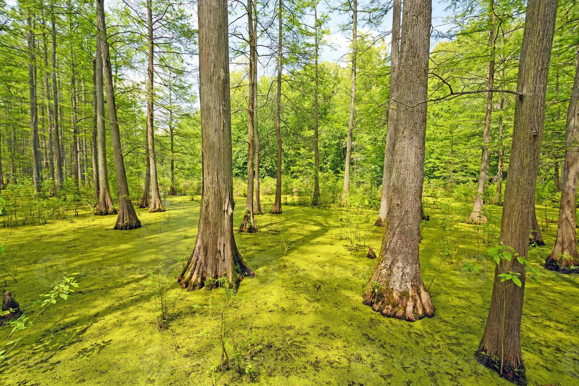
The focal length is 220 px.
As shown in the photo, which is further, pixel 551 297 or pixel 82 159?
pixel 82 159

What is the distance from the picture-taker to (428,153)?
60.8ft

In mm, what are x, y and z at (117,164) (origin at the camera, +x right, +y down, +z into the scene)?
(-5498, -927, 6945)

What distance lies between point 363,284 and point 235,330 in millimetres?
2153

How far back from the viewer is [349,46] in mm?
10049

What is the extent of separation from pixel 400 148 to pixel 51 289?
5.47 meters

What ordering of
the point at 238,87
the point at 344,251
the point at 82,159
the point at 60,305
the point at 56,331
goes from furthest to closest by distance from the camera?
the point at 82,159, the point at 238,87, the point at 344,251, the point at 60,305, the point at 56,331

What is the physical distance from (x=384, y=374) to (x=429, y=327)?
3.45 ft

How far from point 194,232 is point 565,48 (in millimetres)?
9894

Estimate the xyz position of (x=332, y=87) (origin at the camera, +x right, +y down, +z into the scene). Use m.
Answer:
(2.79, -6.85, 14.01)

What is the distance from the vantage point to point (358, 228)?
21.3ft

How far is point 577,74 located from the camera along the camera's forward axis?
13.4 feet

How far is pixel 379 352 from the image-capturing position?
217cm

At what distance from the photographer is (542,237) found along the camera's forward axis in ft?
18.9

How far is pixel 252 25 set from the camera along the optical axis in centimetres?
632

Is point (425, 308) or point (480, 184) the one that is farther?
point (480, 184)

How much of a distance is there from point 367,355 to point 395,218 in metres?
1.59

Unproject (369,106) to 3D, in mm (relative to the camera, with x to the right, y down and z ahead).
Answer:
(2357, -2542, 6344)

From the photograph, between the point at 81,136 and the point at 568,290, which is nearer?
the point at 568,290

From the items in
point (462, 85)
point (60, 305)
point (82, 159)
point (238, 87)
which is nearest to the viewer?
point (60, 305)

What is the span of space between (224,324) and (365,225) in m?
6.20

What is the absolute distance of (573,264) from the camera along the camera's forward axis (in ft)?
13.3

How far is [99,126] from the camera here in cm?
777
